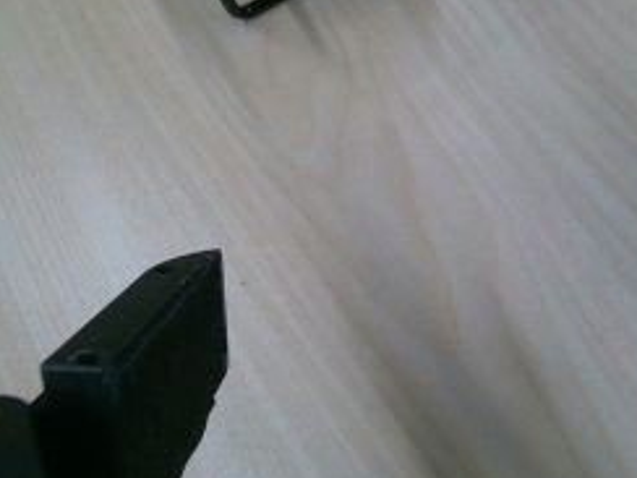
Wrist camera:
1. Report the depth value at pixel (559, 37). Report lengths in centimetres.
16.1 cm
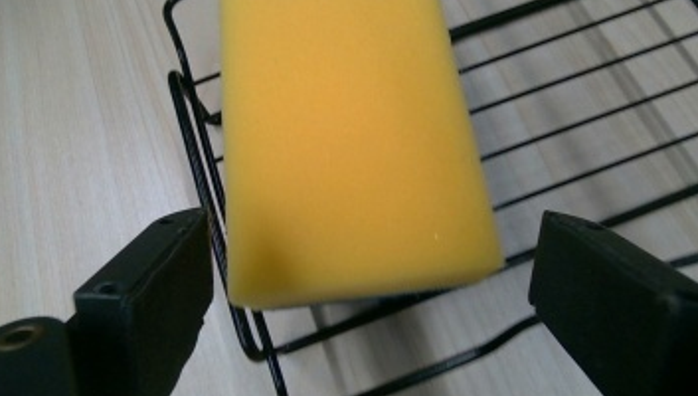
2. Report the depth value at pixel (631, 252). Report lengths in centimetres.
7.4 cm
